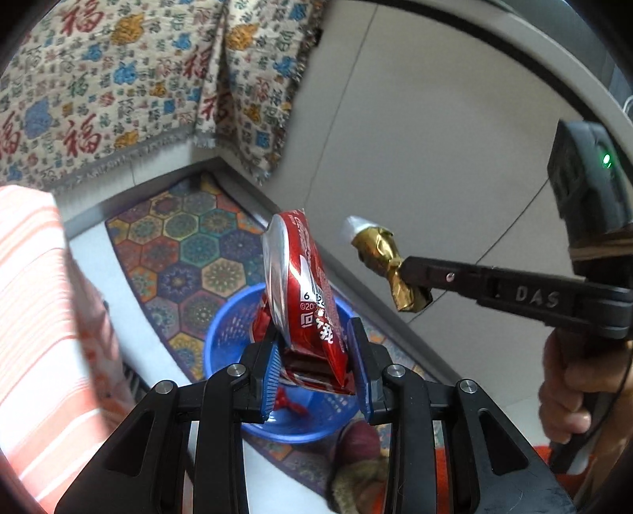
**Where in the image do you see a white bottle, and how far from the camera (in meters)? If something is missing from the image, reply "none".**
none

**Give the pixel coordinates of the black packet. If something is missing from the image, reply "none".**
none

**Where along the depth axis is the red snack bag, counting from the camera? If something is missing from the image, reply "none".**
Somewhere near 0.086 m.

